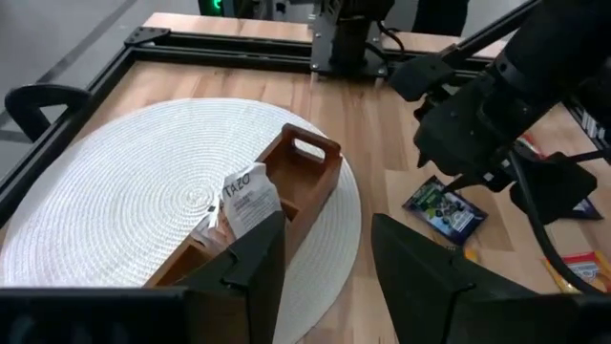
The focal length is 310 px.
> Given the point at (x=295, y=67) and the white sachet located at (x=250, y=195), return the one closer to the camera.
The white sachet located at (x=250, y=195).
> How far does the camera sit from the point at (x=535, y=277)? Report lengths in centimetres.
31.5 cm.
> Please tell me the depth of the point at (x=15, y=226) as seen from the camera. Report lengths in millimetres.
318 mm.
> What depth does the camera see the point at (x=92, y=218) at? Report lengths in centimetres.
33.0 cm.
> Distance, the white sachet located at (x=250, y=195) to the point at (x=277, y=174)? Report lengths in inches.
4.1 in.
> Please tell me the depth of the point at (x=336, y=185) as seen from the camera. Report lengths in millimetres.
376 mm.
